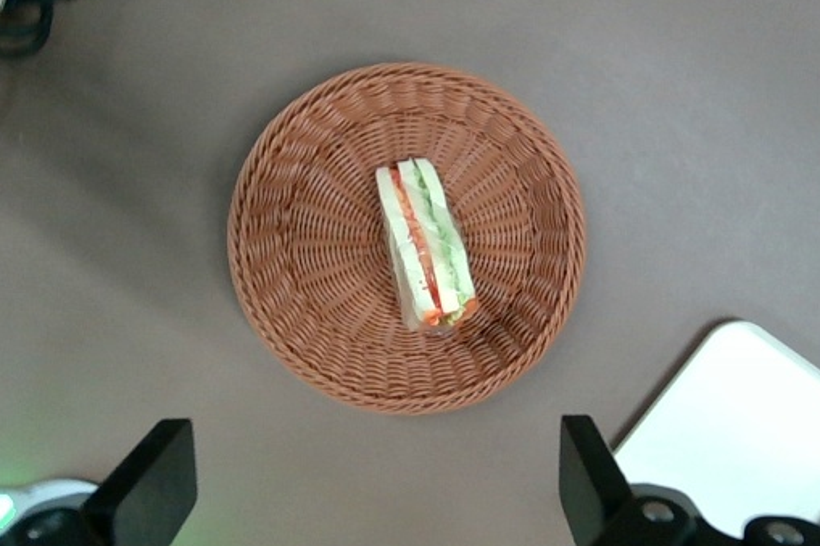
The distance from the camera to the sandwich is 0.475 m.
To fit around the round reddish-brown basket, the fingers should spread 0.292 m.
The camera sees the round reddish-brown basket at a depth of 0.552 m.
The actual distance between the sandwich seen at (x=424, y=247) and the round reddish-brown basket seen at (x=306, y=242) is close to 0.132 m.
